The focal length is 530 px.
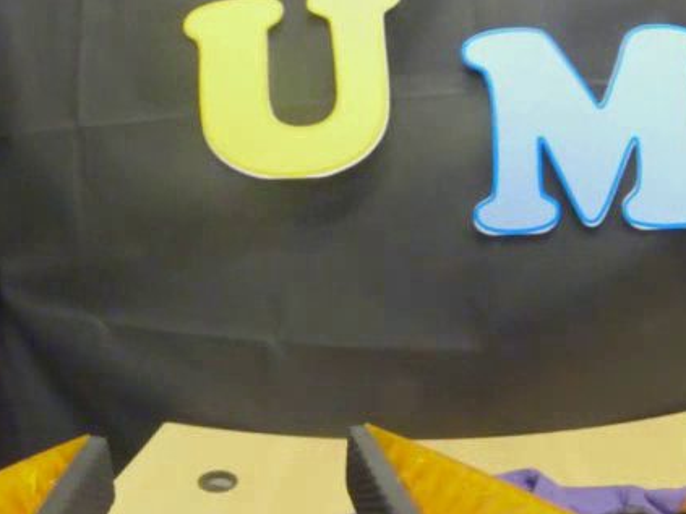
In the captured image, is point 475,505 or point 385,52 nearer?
point 475,505

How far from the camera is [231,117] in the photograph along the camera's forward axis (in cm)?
82.0

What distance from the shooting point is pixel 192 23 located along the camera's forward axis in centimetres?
80.3

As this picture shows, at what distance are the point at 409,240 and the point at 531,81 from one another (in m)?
0.330

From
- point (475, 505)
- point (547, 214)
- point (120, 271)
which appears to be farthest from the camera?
point (120, 271)

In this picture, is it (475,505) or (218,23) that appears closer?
(475,505)

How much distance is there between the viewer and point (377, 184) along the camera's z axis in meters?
0.780

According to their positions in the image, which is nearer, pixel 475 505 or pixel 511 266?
pixel 475 505

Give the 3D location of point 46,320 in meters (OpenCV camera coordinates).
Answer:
(-0.606, 0.166, 0.944)

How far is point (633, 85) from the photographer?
2.227 feet

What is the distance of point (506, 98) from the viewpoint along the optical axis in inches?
28.08

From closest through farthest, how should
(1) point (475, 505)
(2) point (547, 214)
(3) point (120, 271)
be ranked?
1. (1) point (475, 505)
2. (2) point (547, 214)
3. (3) point (120, 271)

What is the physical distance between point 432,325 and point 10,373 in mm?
928

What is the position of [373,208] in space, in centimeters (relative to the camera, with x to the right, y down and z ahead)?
(4.8, -8.3, 78.7)

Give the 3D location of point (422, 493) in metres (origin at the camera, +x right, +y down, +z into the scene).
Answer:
(0.023, 0.069, 0.120)

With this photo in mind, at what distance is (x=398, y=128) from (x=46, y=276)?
756 millimetres

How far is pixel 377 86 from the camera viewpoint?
766mm

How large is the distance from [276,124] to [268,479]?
63.5cm

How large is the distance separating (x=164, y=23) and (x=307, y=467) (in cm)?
90.1

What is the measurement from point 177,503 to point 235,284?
16.27 inches

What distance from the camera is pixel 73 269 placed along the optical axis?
0.914 meters

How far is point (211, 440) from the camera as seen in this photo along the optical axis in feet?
2.678

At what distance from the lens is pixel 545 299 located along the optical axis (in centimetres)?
77.4
